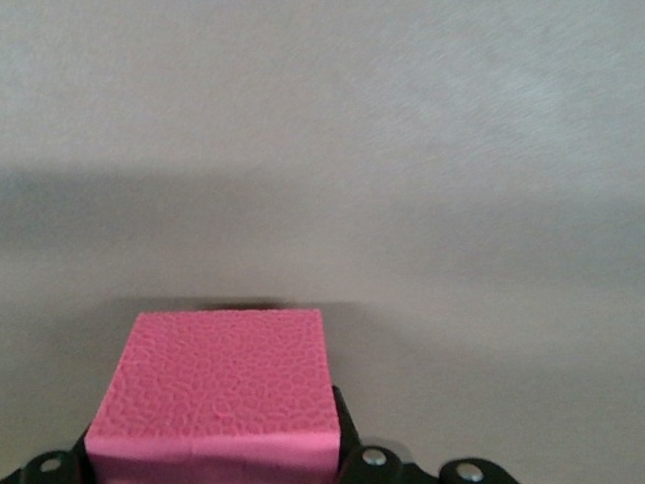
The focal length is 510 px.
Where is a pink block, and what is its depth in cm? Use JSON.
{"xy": [212, 438], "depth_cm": 11.5}
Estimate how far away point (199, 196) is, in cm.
19.1
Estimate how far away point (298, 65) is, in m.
0.182
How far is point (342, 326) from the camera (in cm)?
19.5
